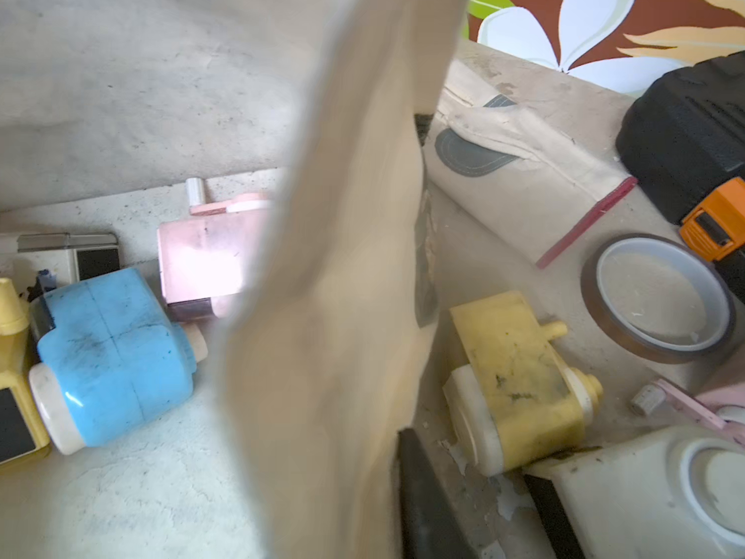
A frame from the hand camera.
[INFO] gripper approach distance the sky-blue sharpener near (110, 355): 2.9 inches.
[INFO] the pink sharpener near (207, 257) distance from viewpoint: 8.4 inches.
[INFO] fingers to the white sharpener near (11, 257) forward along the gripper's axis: 5.1 inches.
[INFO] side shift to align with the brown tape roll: Right 8.4 inches.
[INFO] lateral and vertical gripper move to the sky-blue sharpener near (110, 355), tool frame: Left 5.5 inches, down 1.3 inches.
